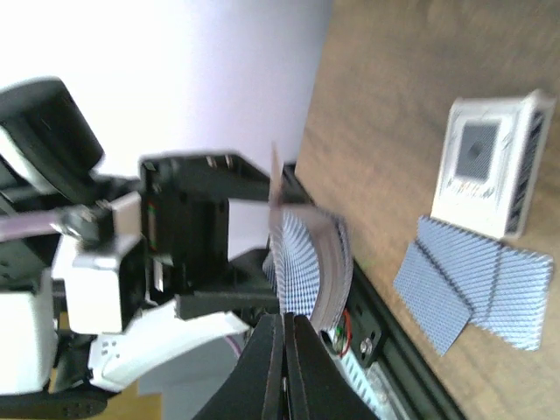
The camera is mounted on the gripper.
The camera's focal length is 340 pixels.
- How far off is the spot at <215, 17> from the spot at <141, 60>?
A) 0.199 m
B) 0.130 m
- B)
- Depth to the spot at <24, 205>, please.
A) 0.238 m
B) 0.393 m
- A)
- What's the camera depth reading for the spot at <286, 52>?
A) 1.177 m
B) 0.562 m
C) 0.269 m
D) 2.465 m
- B)
